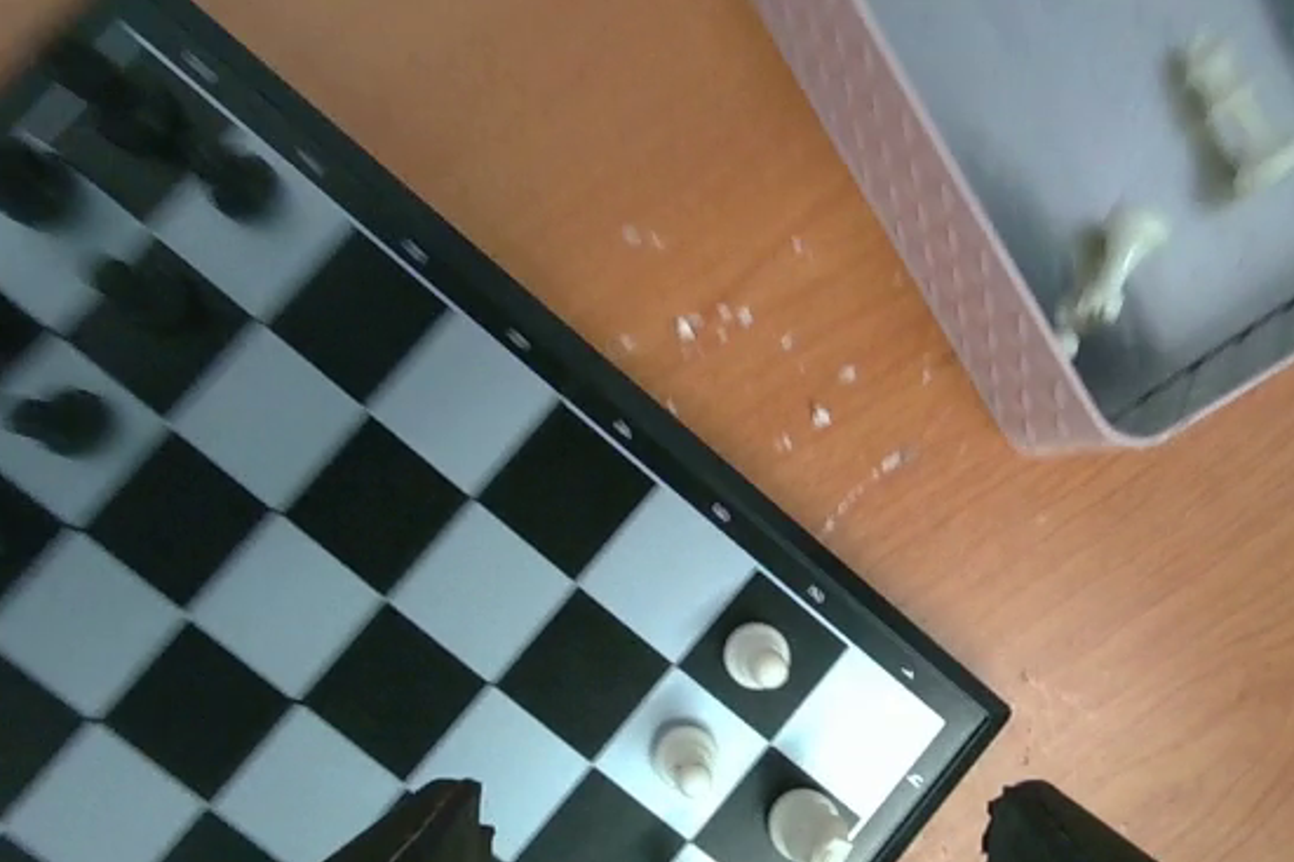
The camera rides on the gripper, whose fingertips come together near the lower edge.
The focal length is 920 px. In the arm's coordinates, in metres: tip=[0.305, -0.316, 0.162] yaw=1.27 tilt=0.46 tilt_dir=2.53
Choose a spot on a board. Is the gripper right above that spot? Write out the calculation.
Board: pixel (376, 543)
Going straight down, the gripper lands at: (660, 649)
Error right in the image: about -0.067 m
Error up in the image: about 0.026 m
Image right, in the arm's axes = (cos(yaw), sin(yaw)) = (cos(1.27), sin(1.27)) = (0.296, 0.955)
Image up, in the arm's axes = (-sin(yaw), cos(yaw)) = (-0.955, 0.296)
Move = error right * image right + error up * image up = -0.067 * (0.296, 0.955) + 0.026 * (-0.955, 0.296) = (-0.045, -0.056) m
New position = tip + move = (0.305, -0.316) + (-0.045, -0.056) = (0.260, -0.372) m
Distance to move = sqrt((-0.045)^2 + (-0.056)^2) = 0.072 m
Lined up (within 0.02 m)? 0.072 >= 0.02, so no
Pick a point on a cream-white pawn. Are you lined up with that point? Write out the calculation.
Cream-white pawn: pixel (806, 825)
Going straight down, the gripper lands at: (660, 649)
Error right in the image: about 0.035 m
Error up in the image: about -0.042 m
Image right, in the arm's axes = (cos(yaw), sin(yaw)) = (cos(1.27), sin(1.27)) = (0.296, 0.955)
Image up, in the arm's axes = (-sin(yaw), cos(yaw)) = (-0.955, 0.296)
Move = error right * image right + error up * image up = 0.035 * (0.296, 0.955) + (-0.042) * (-0.955, 0.296) = (0.050, 0.021) m
New position = tip + move = (0.305, -0.316) + (0.050, 0.021) = (0.355, -0.295) m
Distance to move = sqrt(0.050^2 + 0.021^2) = 0.054 m
Lined up (within 0.02 m)? 0.054 >= 0.02, so no
